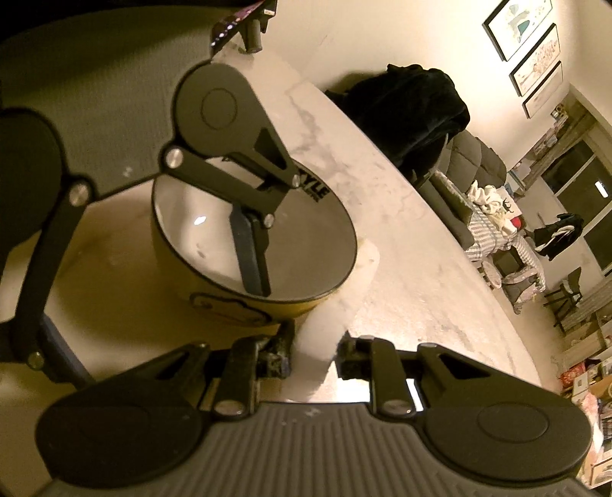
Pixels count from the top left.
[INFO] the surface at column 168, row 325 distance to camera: 152 millimeters
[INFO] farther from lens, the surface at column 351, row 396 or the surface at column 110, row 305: the surface at column 351, row 396
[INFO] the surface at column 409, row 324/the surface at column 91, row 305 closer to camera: the surface at column 91, row 305
